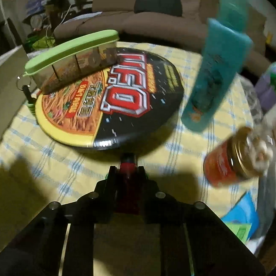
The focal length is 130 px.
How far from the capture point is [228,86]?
86 millimetres

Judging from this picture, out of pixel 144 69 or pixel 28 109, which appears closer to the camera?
pixel 144 69

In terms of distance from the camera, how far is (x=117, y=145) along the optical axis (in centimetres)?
9.1

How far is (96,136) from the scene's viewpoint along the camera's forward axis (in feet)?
0.300

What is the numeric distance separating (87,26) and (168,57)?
2.468 ft

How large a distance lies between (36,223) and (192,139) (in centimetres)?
16.9

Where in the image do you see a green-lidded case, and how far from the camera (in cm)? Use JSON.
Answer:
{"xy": [71, 53], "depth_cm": 9.6}

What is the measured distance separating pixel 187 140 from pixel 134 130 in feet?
0.276

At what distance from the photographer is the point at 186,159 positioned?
13.9cm

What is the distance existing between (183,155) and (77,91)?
5.28 inches

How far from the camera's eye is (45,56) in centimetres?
8.5

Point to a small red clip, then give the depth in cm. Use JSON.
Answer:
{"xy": [128, 164], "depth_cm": 12.0}

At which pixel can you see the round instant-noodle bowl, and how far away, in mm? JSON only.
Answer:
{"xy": [118, 99], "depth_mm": 111}

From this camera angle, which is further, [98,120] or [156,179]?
[156,179]

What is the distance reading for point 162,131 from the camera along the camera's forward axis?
6.11 inches

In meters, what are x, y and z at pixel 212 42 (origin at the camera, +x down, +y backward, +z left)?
(-0.066, -0.063, -0.055)

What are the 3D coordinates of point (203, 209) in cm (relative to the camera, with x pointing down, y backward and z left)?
(4.2, -6.3, -3.9)

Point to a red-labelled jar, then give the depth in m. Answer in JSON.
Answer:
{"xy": [230, 163], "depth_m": 0.089}

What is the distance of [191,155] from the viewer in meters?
0.142

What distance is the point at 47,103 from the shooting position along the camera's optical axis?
4.32 inches

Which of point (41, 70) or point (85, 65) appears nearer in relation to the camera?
point (41, 70)

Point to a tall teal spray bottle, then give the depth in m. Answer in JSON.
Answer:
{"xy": [215, 84], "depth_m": 0.089}
